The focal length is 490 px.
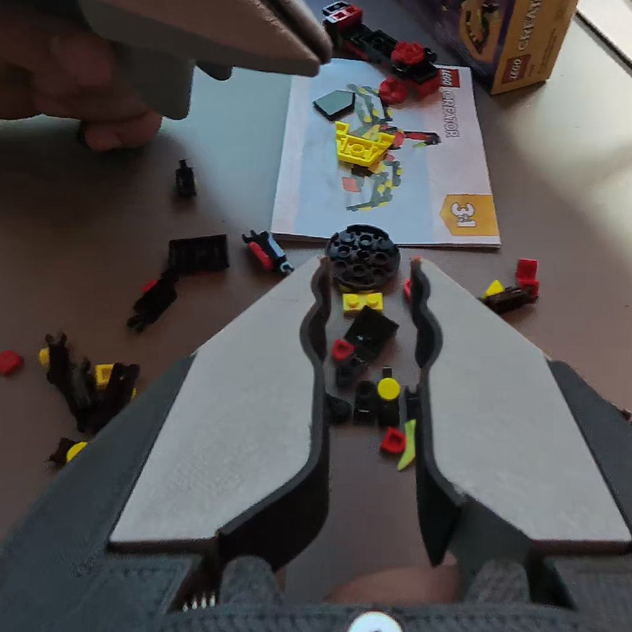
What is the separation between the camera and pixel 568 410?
0.08 m

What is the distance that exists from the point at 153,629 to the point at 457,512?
0.130 feet

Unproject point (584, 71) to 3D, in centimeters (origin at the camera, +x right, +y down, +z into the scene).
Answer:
(16.8, -15.1, 27.9)

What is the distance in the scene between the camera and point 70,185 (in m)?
0.24

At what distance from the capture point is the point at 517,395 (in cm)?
8.3

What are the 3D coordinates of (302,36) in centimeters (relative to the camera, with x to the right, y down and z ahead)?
(-0.2, -8.1, 14.2)

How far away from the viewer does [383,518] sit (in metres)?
0.16

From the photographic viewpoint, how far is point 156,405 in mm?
88

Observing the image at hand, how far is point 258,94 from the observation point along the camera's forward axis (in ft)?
0.90

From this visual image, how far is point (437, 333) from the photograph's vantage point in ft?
0.33

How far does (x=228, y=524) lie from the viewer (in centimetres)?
6.7

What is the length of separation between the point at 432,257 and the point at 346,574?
130mm

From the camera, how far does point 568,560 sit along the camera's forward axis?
0.06m

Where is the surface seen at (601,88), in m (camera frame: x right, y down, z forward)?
(0.173, -0.137, 0.271)
